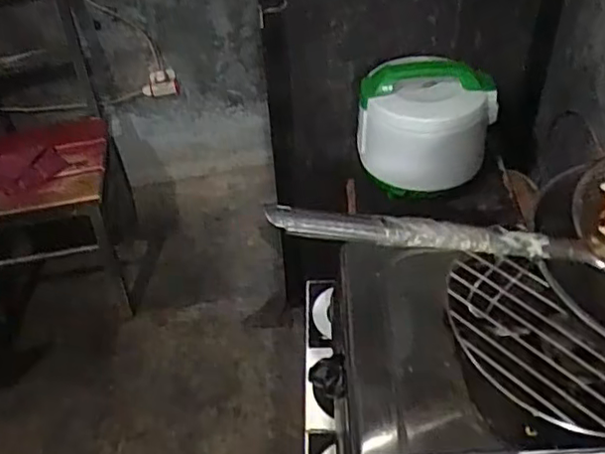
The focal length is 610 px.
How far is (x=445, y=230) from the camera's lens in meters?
0.480

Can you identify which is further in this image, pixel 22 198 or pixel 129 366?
pixel 129 366

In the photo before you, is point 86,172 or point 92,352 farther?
point 92,352

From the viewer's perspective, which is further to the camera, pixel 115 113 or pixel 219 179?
pixel 219 179

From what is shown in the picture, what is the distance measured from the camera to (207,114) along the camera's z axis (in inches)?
67.66

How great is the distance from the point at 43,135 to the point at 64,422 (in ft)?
2.372

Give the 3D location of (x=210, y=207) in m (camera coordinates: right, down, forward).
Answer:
(-0.277, -0.061, 1.839)

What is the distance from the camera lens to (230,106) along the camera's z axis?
1.707 m

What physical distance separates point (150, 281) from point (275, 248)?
0.358m

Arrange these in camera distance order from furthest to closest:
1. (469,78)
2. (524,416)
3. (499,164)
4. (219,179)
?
1. (219,179)
2. (499,164)
3. (469,78)
4. (524,416)

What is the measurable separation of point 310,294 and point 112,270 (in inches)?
39.33

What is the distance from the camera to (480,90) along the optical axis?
1.013m

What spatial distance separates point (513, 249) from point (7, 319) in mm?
1328

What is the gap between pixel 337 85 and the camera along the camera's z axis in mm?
1149

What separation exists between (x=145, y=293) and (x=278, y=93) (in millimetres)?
730

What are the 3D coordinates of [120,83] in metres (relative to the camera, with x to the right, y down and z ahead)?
(-0.467, -0.367, 1.527)

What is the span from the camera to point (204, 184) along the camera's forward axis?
188.7 cm

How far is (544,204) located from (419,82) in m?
0.487

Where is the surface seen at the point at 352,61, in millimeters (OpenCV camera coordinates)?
(91, -302, 1108)

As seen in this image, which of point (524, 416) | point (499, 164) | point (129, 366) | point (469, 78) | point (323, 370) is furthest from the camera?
point (129, 366)

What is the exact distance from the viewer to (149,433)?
4.677 feet

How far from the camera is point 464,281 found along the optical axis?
56.5 cm

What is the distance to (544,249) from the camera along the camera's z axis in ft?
1.660
